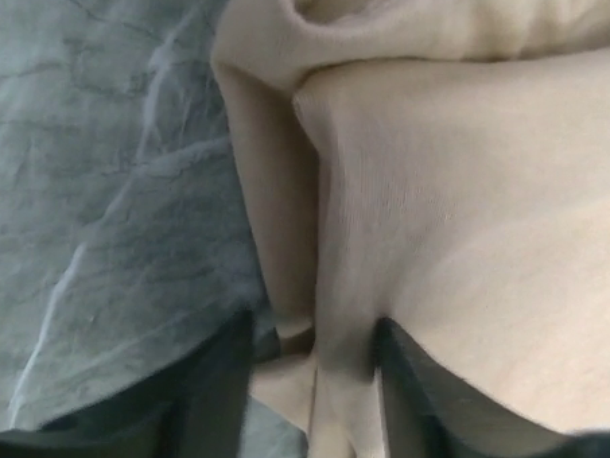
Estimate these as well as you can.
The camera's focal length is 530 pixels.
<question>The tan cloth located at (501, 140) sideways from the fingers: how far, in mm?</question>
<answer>right 43</answer>
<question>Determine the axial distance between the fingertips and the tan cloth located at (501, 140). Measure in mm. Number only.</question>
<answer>16</answer>
